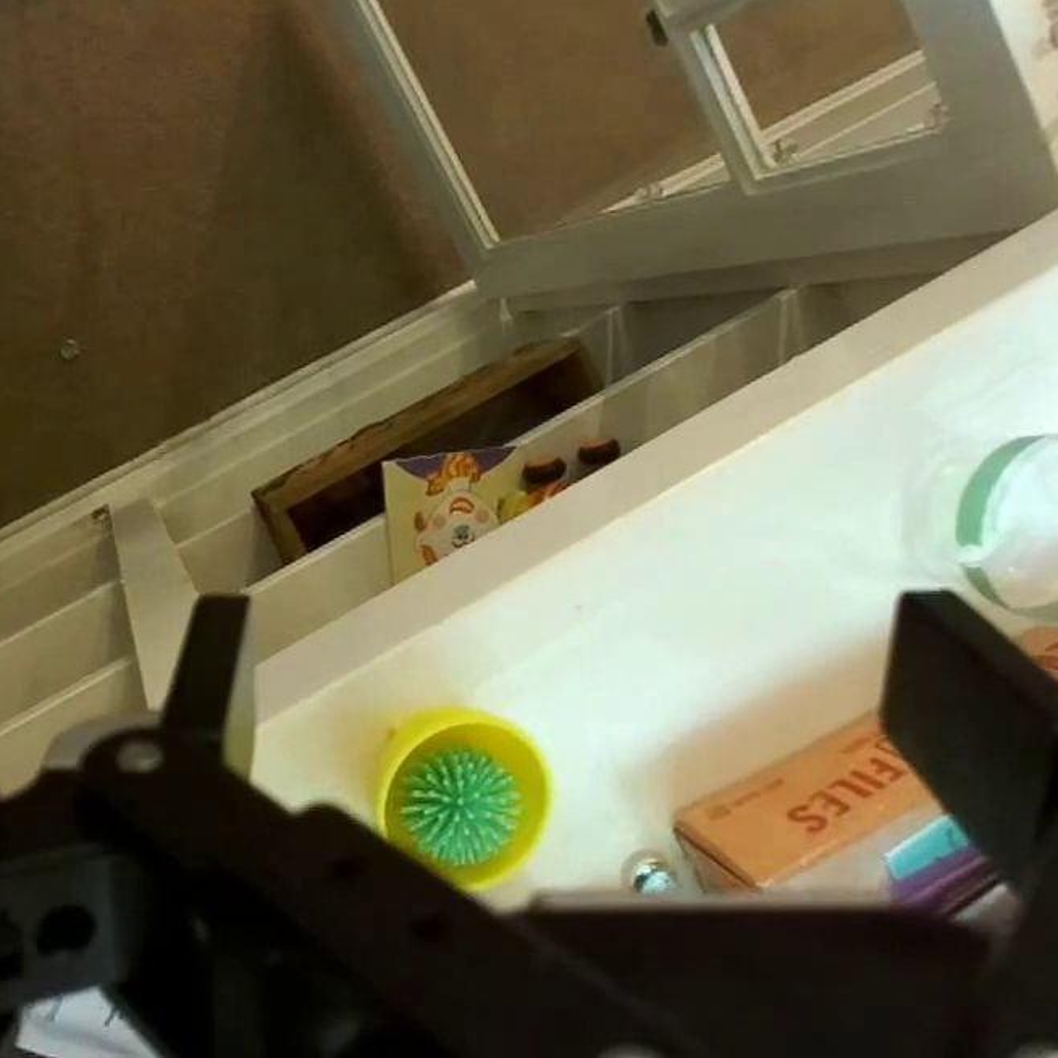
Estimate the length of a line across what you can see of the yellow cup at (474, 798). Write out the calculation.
Real span ≈ 6.0 cm
Endpoints: (386, 741), (538, 839)
Apparent span = √((538 - 386)² + (839 - 741)²) = 181 px
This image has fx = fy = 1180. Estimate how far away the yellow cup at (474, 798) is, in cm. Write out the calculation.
Depth = focal length × real span / apparent span = 1180 × 6.0 / 181 = 39.1 cm
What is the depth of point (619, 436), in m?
0.816
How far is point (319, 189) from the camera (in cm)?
142.1
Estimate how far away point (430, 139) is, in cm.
129.3
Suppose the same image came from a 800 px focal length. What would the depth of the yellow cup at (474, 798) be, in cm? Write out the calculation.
Depth = focal length × real span / apparent span = 800 × 6.0 / 181 = 26.5 cm
